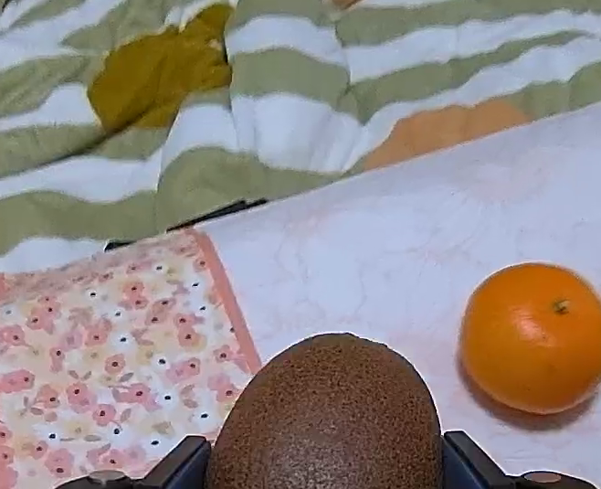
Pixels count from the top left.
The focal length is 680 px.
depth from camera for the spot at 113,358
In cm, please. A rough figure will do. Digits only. 27
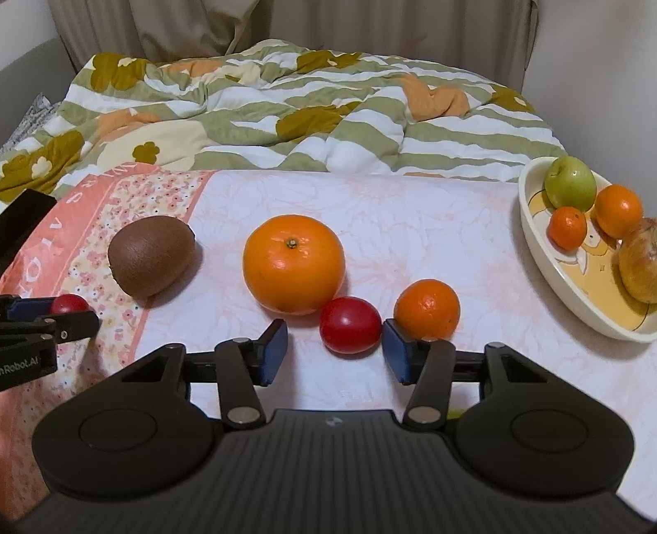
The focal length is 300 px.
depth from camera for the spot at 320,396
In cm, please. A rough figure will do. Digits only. 15
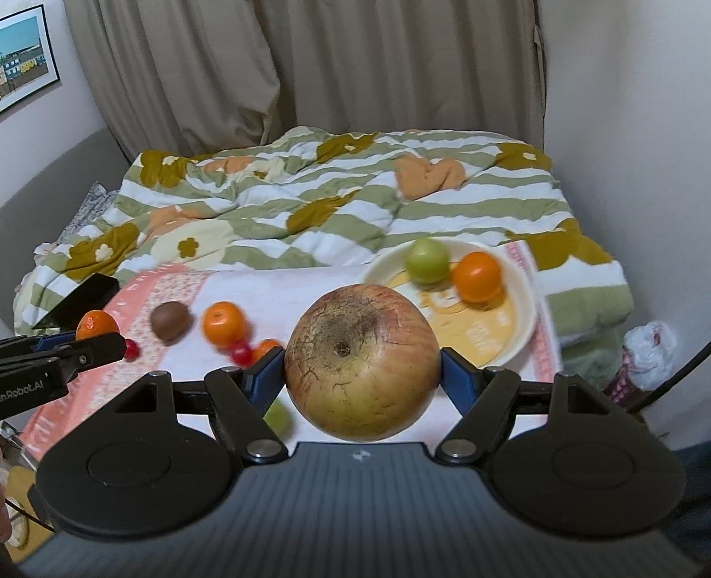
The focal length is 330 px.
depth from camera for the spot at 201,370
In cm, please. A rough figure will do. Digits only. 36
